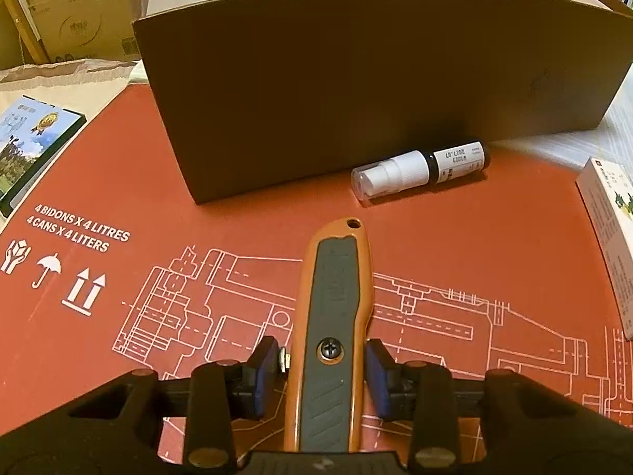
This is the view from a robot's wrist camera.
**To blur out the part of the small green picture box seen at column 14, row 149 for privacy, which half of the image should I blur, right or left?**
left

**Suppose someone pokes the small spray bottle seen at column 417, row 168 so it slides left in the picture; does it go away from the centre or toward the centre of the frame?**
toward the centre

